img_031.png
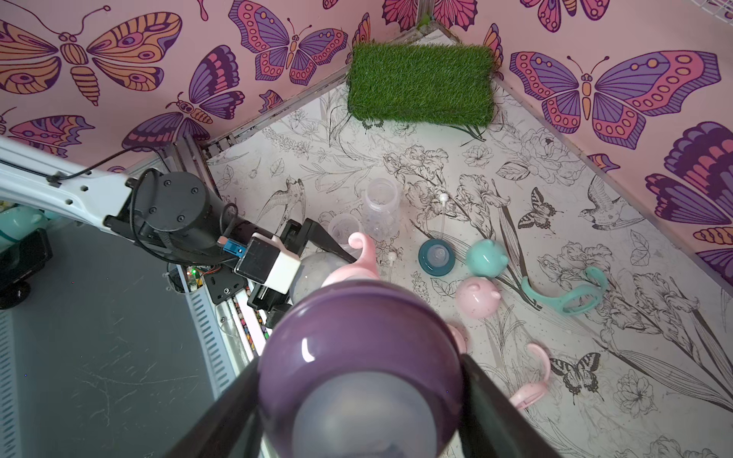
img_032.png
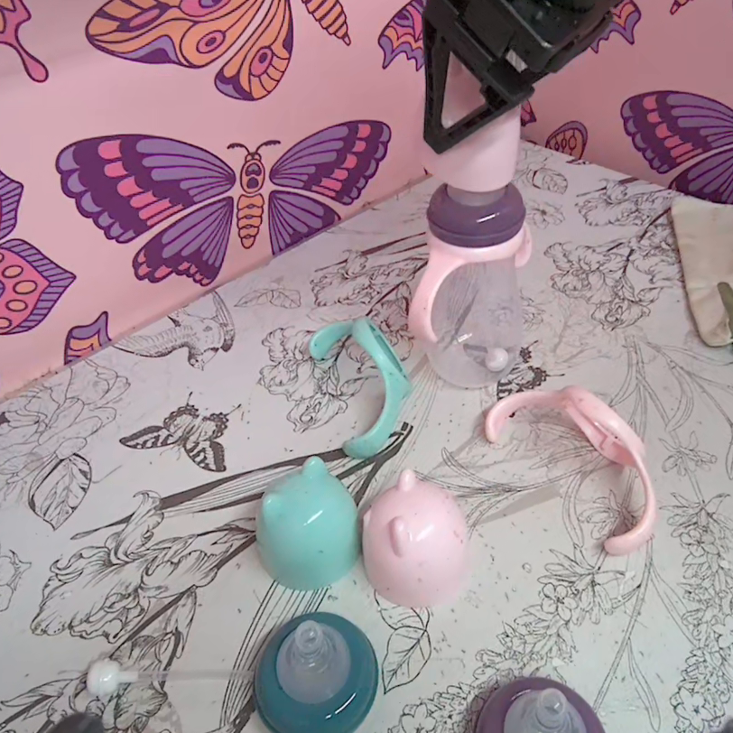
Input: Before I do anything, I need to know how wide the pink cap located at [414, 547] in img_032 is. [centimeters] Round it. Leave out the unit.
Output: 6
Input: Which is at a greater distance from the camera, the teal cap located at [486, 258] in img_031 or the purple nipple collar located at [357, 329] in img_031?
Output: teal cap
